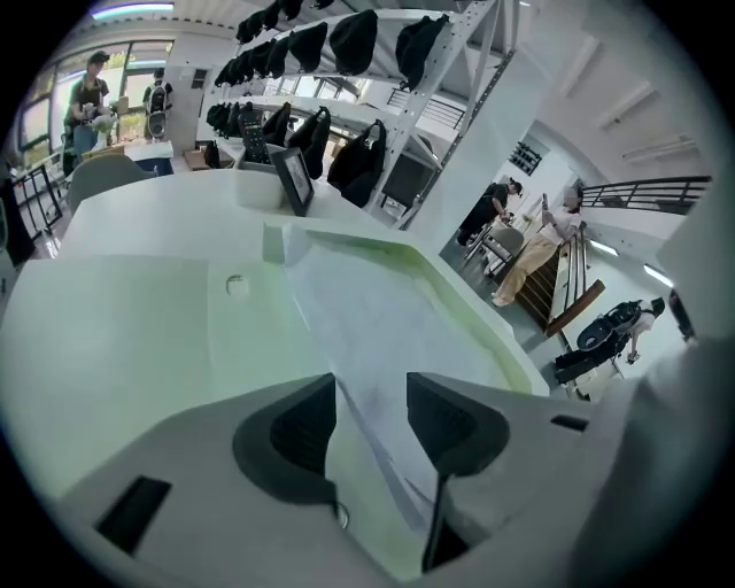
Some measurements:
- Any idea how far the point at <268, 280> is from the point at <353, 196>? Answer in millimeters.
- 410 millimeters
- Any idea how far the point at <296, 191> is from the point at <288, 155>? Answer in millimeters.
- 66 millimeters
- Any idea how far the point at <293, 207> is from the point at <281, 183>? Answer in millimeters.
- 44 millimeters
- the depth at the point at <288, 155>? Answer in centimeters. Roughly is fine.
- 23 centimeters
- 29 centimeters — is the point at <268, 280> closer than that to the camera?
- Yes
